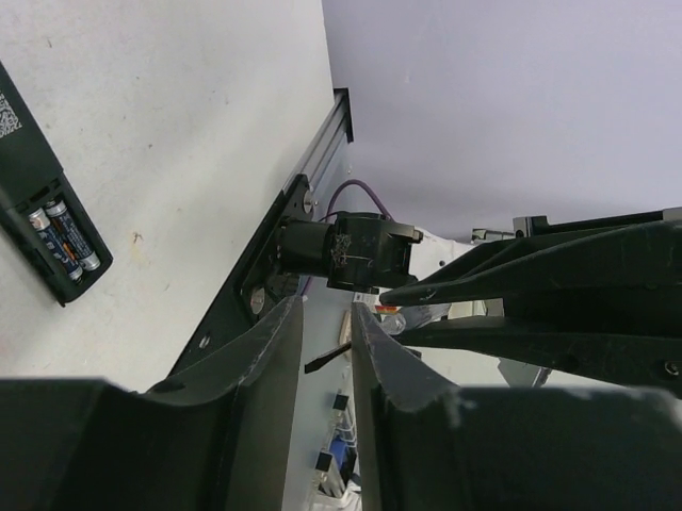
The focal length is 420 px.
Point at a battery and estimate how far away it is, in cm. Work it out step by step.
Pixel: (55, 208)
Edge pixels: (51, 201), (93, 270)
Apparent size = √((93 - 51)² + (270 - 201)²) = 81 px
Actual size ≈ 4.2 cm
Distance = focal length · actual size / apparent size = 420 · 4.2 / 81 = 21.8 cm
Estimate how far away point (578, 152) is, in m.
0.650
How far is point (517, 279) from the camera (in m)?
0.178
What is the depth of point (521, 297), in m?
0.210
